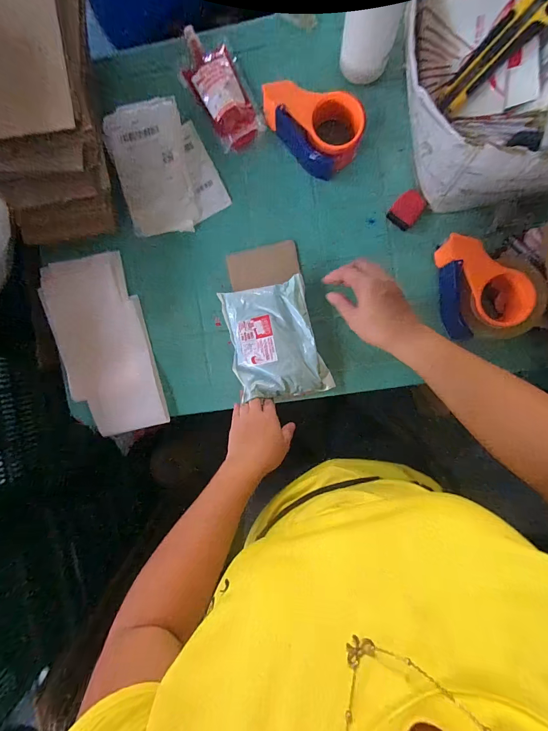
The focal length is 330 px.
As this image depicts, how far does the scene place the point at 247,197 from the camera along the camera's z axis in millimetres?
550

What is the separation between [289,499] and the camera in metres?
0.431

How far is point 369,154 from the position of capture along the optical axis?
523 millimetres

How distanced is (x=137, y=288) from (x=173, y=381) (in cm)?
17.1

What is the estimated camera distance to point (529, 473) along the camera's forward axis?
320mm

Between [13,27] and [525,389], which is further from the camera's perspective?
[13,27]

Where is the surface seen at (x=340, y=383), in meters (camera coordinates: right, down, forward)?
(0.113, 0.031, 0.555)

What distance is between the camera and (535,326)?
48.5 cm

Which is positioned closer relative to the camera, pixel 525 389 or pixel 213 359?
pixel 525 389

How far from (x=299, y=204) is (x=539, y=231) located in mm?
367

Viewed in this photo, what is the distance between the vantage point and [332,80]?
0.530m

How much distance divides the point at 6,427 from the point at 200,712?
0.684 meters

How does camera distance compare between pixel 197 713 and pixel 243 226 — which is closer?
pixel 197 713

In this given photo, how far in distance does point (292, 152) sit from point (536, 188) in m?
0.345

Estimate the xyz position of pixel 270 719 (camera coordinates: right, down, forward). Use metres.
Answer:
(-0.002, 0.163, 0.152)

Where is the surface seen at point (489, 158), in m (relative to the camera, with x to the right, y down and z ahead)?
(0.252, -0.241, 0.385)

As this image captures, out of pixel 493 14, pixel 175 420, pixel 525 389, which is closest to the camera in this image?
pixel 525 389

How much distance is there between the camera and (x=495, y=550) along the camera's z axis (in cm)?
19.2

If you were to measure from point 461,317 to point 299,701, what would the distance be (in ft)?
1.600

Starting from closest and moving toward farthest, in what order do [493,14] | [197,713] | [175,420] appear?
[197,713] < [493,14] < [175,420]

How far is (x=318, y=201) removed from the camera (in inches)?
20.98

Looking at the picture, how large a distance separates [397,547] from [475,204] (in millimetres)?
475

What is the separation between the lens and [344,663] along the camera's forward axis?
16.3 cm
